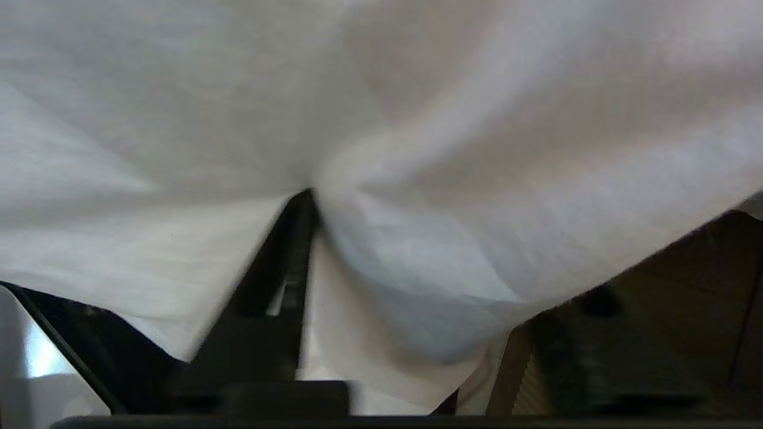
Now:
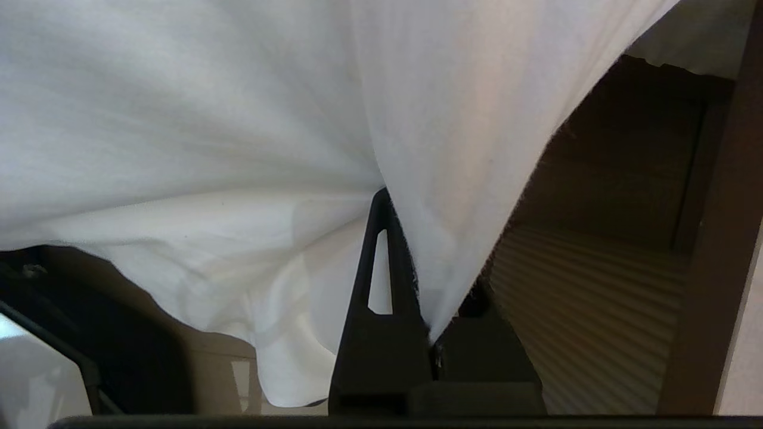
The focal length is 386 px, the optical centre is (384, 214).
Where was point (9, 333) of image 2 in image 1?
[59, 369]
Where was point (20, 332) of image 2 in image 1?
[72, 374]
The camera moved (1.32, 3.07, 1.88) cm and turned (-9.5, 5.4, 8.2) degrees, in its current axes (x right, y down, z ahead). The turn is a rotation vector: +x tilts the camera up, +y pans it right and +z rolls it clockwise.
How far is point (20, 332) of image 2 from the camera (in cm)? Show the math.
Same point in image 1: (72, 374)
Lens distortion: small
Corrected for the turn = (72, 374) rotated by (9.5, -5.4, -8.2) degrees = (53, 358)
Shift in x = 53 - 20 = 33 px
Pixels from centre = 53 - 384 = -331 px
Depth = (focal length · move right - pixels from centre · move ahead) / shift = (386 · 1.32 - (-331) · 1.88) / 33 = (509.52 - (-622.28)) / 33 = 1131.8 / 33 = 34.3 cm
